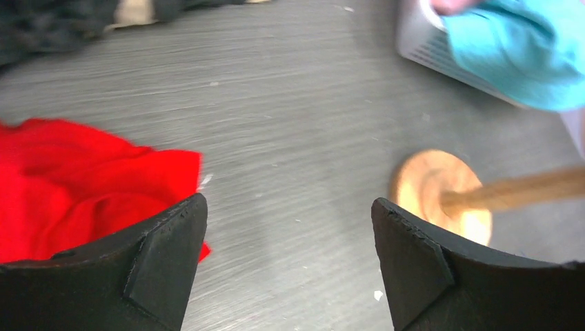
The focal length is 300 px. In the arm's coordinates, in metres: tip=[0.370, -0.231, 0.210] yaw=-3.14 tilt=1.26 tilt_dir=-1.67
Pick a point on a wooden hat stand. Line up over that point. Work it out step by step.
Wooden hat stand: at (437, 189)
Going straight down, the gripper lands at: (235, 244)
Error right in the picture ≈ 0.254 m
Error up in the picture ≈ 0.075 m
Picture right, in the arm's axes = (cos(yaw), sin(yaw)) = (cos(-3.14), sin(-3.14)) = (-1.000, -0.002)
Picture up, in the arm's axes = (-sin(yaw), cos(yaw)) = (0.002, -1.000)
Move = error right × picture right + error up × picture up = 0.254 × (-1.000, -0.002) + 0.075 × (0.002, -1.000) = (-0.254, -0.076) m
Goal = tip + move = (0.370, -0.231) + (-0.254, -0.076) = (0.116, -0.307) m
Length of the move = √((-0.254)² + (-0.076)²) = 0.265 m
Lined up to begin with (within 0.02 m)? 0.265 ≥ 0.02, so no
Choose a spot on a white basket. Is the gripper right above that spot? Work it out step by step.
White basket: at (423, 43)
Going straight down, the gripper lands at: (235, 244)
Error right in the picture ≈ 0.235 m
Error up in the picture ≈ 0.279 m
Picture right, in the arm's axes = (cos(yaw), sin(yaw)) = (cos(-3.14), sin(-3.14)) = (-1.000, -0.002)
Picture up, in the arm's axes = (-sin(yaw), cos(yaw)) = (0.002, -1.000)
Move = error right × picture right + error up × picture up = 0.235 × (-1.000, -0.002) + 0.279 × (0.002, -1.000) = (-0.234, -0.279) m
Goal = tip + move = (0.370, -0.231) + (-0.234, -0.279) = (0.136, -0.510) m
Length of the move = √((-0.234)² + (-0.279)²) = 0.364 m
Lined up (within 0.02 m)? 0.364 ≥ 0.02, so no
